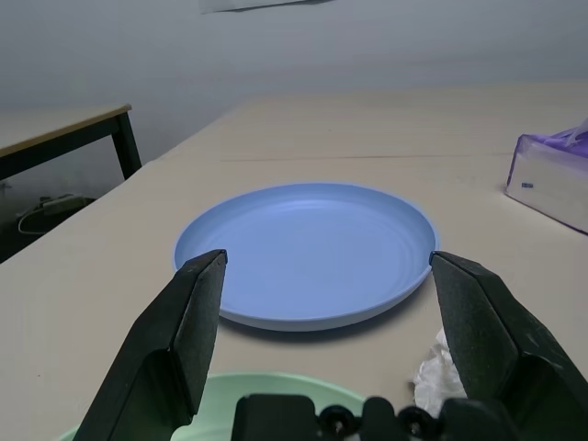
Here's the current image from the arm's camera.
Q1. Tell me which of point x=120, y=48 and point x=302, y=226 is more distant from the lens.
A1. point x=120, y=48

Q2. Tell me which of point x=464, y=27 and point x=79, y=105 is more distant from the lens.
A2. point x=79, y=105

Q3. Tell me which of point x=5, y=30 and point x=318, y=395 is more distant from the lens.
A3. point x=5, y=30

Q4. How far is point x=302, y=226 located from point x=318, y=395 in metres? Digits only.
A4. 0.17

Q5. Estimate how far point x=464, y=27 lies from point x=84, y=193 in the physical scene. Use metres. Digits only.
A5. 1.94

